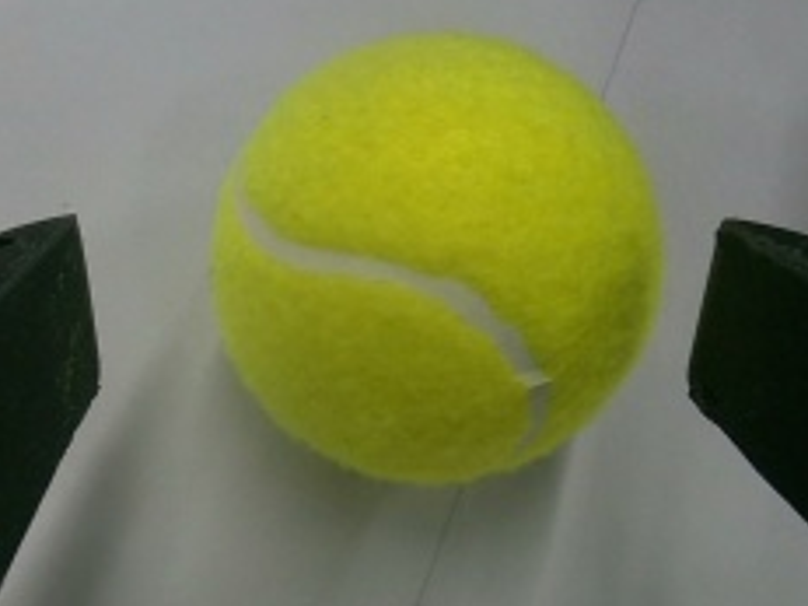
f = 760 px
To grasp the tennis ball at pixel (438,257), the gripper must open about 0.059 m.
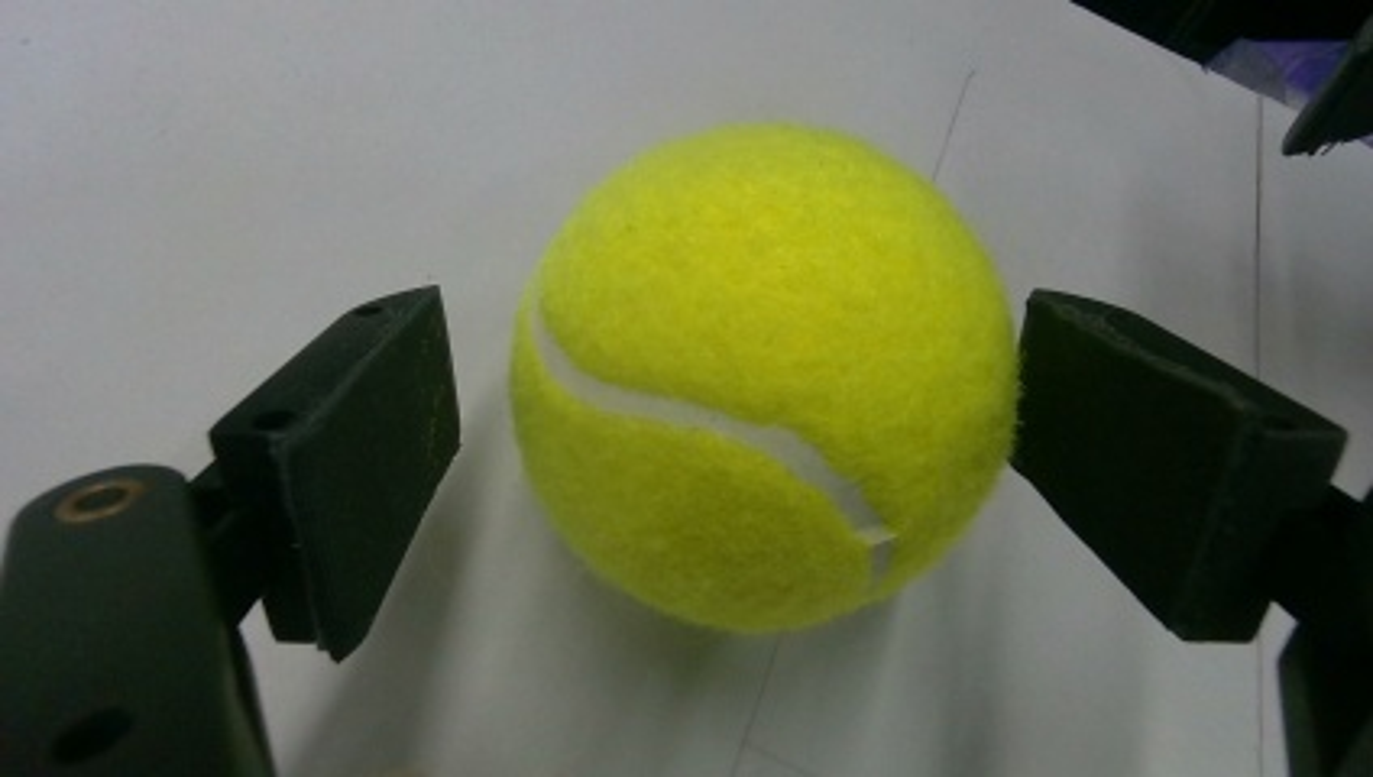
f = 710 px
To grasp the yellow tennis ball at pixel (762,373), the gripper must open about 0.056 m.
